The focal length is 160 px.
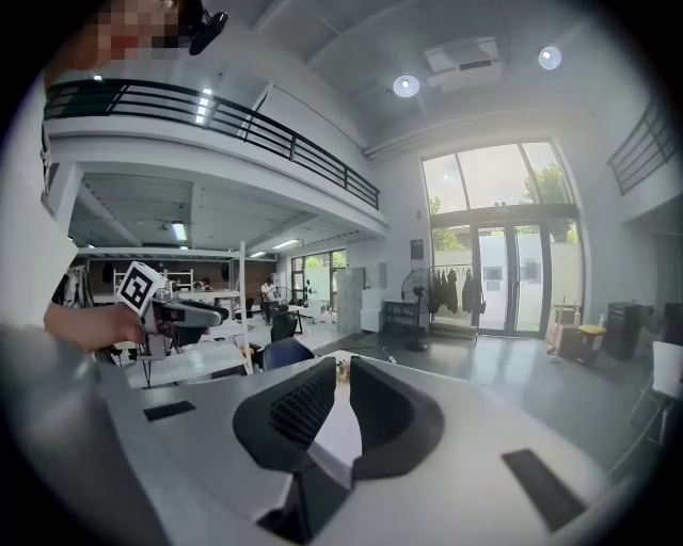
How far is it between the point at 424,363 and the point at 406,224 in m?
3.07

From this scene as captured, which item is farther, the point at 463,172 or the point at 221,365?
the point at 463,172

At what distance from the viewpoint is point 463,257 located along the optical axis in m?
3.10

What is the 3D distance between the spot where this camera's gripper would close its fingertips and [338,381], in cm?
86.9

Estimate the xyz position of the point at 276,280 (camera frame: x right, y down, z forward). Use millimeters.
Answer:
(-2342, 98, 5635)

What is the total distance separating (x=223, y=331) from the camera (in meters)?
1.49

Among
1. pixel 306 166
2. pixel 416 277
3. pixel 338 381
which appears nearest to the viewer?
pixel 338 381

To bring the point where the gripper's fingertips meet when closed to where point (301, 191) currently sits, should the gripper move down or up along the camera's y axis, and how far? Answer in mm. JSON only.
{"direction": "up", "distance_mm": 1301}

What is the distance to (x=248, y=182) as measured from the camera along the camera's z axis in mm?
1556

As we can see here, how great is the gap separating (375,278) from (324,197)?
2.25 meters

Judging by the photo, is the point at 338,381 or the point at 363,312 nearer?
the point at 338,381

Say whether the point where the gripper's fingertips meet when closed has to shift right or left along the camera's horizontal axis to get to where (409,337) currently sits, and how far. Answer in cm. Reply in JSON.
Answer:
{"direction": "right", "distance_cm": 148.4}

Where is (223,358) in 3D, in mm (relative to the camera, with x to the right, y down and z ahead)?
(-1387, 950, 1534)

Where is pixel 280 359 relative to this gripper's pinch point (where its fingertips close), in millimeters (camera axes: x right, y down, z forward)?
(-450, 558, 984)

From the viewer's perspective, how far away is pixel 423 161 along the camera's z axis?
347.1cm

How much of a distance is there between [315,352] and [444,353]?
7.901 feet

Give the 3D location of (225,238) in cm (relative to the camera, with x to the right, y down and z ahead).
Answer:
(-342.4, -118.9, 411.1)

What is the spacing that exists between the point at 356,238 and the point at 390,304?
81.02 inches

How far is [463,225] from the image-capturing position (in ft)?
10.01

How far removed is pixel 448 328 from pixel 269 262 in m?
6.04

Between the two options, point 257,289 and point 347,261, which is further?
point 257,289

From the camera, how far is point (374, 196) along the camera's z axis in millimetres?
4025

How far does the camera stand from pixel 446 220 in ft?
10.77

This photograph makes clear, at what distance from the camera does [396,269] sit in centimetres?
388.0

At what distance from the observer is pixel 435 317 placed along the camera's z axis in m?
3.50

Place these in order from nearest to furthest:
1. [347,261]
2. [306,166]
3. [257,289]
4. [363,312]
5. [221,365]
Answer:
[221,365] < [306,166] < [363,312] < [347,261] < [257,289]

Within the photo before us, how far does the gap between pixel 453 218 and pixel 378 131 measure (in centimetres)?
332.9
